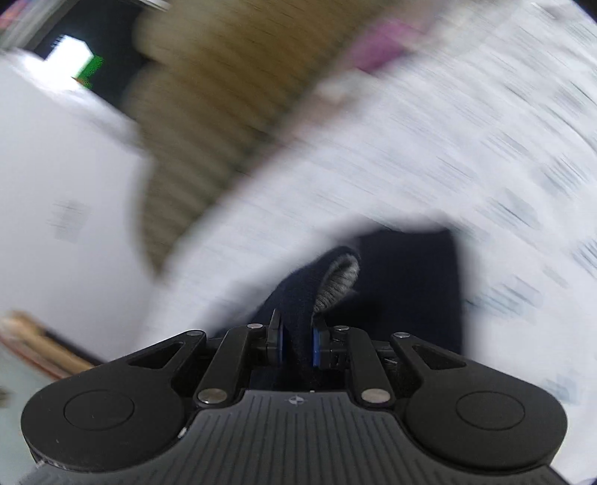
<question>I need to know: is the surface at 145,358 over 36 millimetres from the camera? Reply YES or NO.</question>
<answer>YES.</answer>
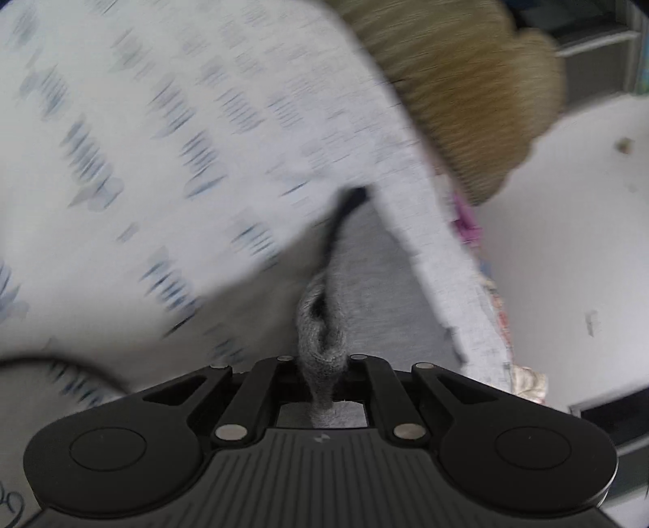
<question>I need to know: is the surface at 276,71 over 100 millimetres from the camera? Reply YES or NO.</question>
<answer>YES.</answer>
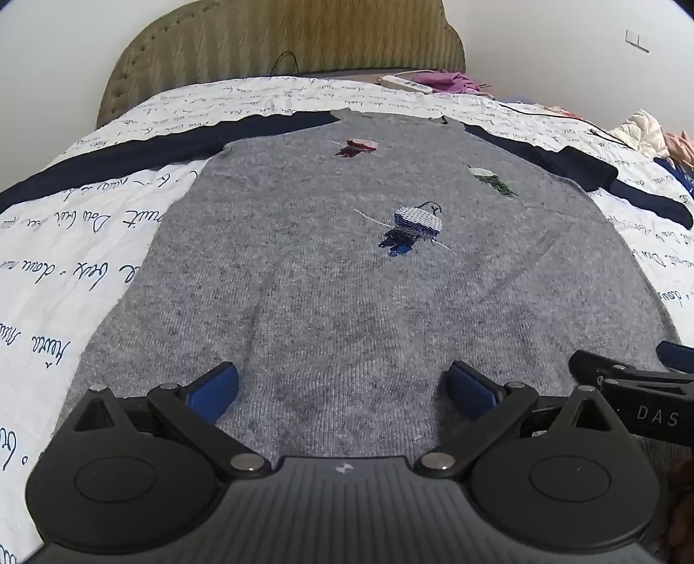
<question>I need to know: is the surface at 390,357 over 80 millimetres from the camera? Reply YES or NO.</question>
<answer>YES.</answer>
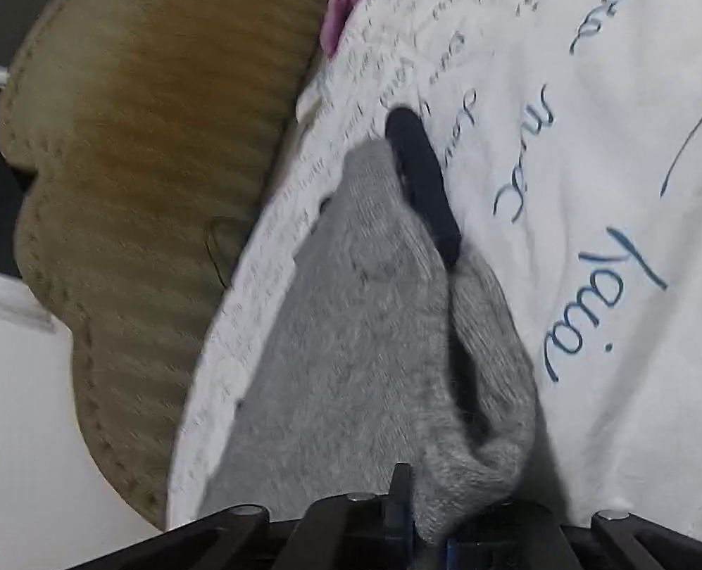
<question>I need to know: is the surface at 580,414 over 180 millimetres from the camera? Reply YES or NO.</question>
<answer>NO.</answer>
